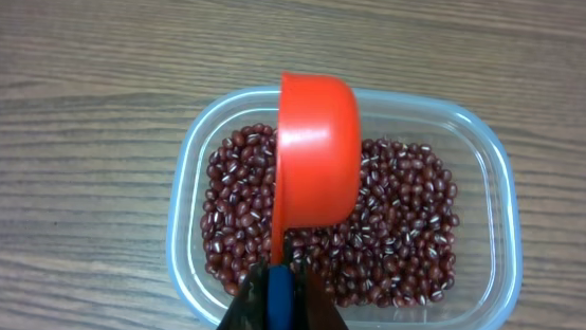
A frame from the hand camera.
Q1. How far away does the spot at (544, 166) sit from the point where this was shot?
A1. It's 24.1 cm away.

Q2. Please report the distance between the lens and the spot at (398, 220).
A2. The depth is 19.7 cm.

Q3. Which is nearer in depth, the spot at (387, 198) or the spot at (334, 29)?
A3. The nearer one is the spot at (387, 198).

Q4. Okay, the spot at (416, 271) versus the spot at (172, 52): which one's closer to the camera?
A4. Going with the spot at (416, 271).

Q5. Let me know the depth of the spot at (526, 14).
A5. It's roughly 27.3 cm from the lens.

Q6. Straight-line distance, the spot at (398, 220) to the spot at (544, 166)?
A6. ~12.9 cm

